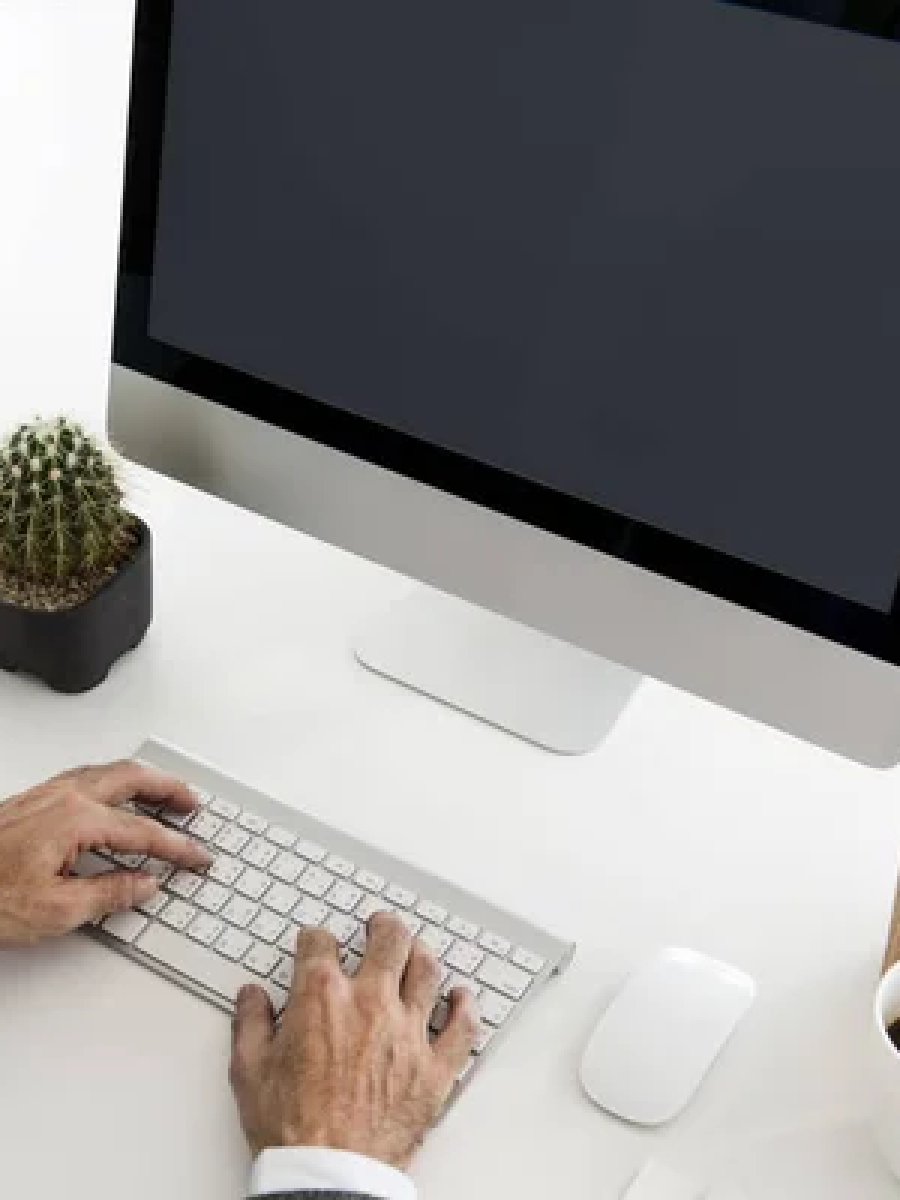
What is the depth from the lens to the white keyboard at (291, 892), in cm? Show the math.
Edges: (134, 756), (565, 968)
Real size across the line of sight: about 28.8 cm
Size in the image = sqrt((565 - 134)^2 + (968 - 756)^2) = 480 px
Focal length: about 1750 px
Depth = focal length * real size / size in the image = 1750 * 28.8 / 480 = 105.0 cm
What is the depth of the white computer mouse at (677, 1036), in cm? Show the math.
Edges: (709, 955), (608, 1114)
Real size across the line of sight: about 10.7 cm
Size in the image = sqrt((709 - 608)^2 + (1114 - 955)^2) = 188 px
Depth = focal length * real size / size in the image = 1750 * 10.7 / 188 = 99.6 cm
